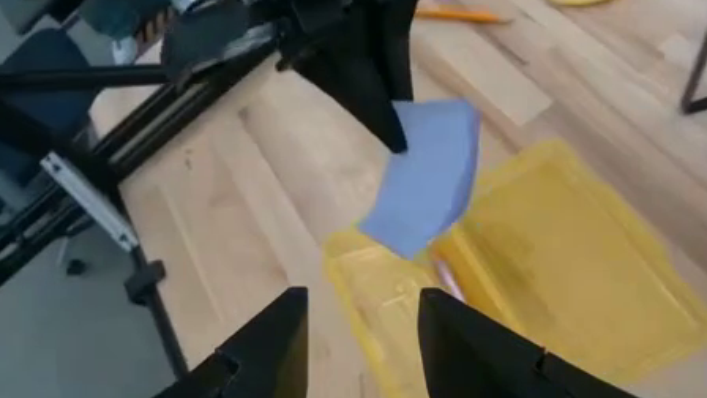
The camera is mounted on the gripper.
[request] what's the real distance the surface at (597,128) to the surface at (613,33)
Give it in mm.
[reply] 105 millimeters
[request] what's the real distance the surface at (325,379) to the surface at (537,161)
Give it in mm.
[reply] 291 millimeters
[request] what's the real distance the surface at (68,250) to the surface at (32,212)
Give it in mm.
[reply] 1394 millimeters
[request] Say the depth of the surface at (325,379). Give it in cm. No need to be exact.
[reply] 49 centimeters
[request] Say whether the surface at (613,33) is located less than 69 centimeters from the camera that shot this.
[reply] yes
